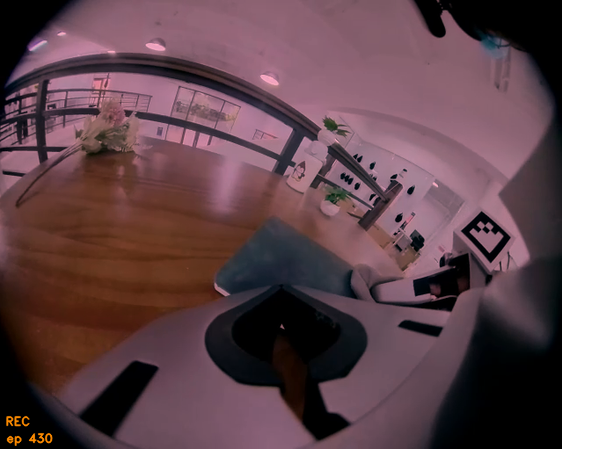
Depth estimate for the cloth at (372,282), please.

0.145 m

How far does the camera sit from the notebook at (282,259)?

0.144 m

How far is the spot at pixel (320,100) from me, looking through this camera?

2.355 m

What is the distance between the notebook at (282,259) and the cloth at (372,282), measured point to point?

0.122 m

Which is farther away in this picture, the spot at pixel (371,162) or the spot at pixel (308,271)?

the spot at pixel (371,162)

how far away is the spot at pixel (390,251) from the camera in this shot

3.628 m

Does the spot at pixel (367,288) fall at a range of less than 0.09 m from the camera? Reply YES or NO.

NO

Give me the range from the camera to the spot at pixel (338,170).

4.062 m

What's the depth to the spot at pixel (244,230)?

0.177 m

